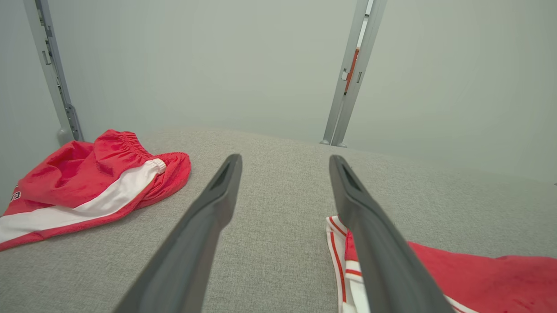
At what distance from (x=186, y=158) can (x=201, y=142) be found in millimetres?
102

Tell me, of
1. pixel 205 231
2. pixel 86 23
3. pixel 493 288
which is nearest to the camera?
pixel 205 231

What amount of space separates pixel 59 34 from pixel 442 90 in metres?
1.32

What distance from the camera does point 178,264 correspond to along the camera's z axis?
6.0 centimetres

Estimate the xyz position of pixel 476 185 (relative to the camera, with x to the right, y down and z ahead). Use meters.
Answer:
(0.401, 0.058, 0.433)

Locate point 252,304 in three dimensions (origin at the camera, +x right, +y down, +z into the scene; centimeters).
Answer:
(-2.4, 13.5, 20.1)

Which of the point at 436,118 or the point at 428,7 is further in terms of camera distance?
the point at 436,118

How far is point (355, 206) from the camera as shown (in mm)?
78

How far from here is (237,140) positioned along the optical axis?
45.7 cm

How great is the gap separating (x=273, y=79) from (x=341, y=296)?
26.35 inches

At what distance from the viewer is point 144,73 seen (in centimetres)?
75.7

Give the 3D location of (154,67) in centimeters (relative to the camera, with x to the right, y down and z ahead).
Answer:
(-43.0, -31.1, 74.5)

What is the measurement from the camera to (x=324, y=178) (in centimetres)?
36.8

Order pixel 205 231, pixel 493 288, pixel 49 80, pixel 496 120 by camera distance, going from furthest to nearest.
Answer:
1. pixel 496 120
2. pixel 49 80
3. pixel 493 288
4. pixel 205 231

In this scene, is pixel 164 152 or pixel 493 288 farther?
pixel 164 152

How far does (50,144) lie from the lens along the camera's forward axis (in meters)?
0.61

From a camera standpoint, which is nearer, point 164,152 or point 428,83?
point 164,152

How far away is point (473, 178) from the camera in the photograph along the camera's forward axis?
46.3cm

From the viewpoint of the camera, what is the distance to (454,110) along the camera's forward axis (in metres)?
0.75

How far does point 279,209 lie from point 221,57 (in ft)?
2.01

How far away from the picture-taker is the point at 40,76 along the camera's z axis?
0.54 meters

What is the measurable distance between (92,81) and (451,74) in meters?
1.26

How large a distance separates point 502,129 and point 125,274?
1.14 meters
